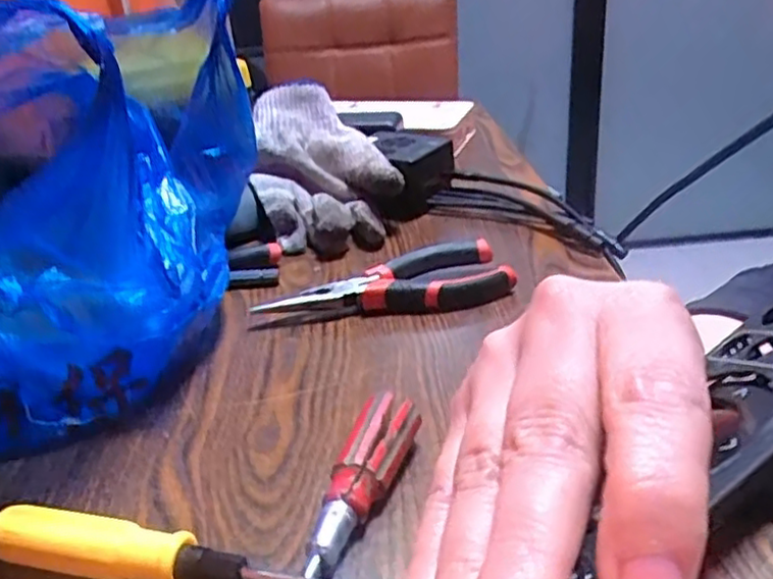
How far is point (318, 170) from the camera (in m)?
0.506
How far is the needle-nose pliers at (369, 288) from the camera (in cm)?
44.0
